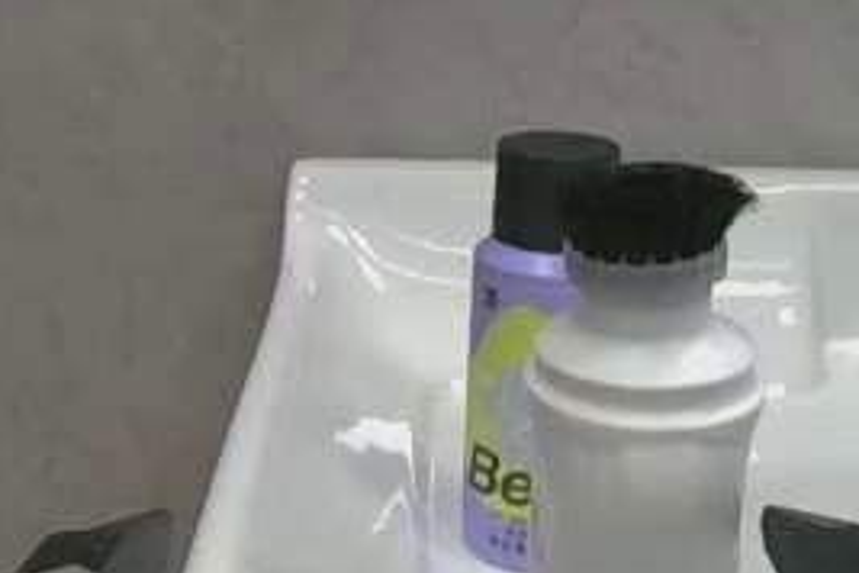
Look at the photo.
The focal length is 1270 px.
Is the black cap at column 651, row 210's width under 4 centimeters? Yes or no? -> Yes
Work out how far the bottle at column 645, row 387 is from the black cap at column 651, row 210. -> Approximately 2.9 centimeters
